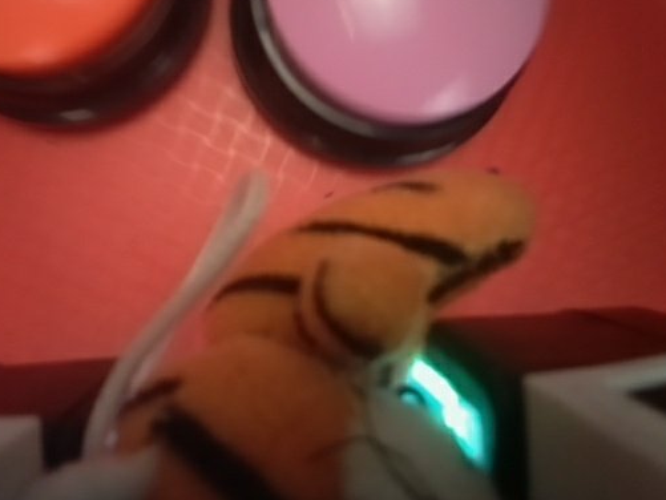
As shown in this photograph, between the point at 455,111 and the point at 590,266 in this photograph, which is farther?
the point at 590,266

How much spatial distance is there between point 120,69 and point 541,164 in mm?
131

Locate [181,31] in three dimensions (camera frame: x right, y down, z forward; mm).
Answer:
(-41, -60, 113)

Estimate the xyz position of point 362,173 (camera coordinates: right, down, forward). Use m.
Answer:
(0.009, -0.023, 0.135)

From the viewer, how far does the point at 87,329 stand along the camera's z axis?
0.124 meters

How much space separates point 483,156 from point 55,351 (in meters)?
0.146

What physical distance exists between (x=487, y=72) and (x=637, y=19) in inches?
3.55

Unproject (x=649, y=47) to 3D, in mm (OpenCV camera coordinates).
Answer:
(112, -71, 152)

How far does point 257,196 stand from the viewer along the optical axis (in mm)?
130

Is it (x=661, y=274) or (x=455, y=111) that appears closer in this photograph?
(x=455, y=111)

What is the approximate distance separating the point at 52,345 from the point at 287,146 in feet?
0.306

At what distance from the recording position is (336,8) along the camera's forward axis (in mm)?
100

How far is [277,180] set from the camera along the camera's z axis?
0.430 ft

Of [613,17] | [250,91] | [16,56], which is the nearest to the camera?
[16,56]

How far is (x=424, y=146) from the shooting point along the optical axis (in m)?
0.123

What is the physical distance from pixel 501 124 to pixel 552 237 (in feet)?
0.133

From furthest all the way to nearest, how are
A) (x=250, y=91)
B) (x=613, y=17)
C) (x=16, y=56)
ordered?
(x=613, y=17) > (x=250, y=91) > (x=16, y=56)

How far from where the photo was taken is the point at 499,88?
0.359 feet

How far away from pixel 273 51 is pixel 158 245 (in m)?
0.064

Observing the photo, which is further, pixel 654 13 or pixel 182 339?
pixel 654 13

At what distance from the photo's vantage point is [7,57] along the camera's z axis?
9.0 cm

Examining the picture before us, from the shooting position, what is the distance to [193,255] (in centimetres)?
12.8

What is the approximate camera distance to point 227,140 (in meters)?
0.127
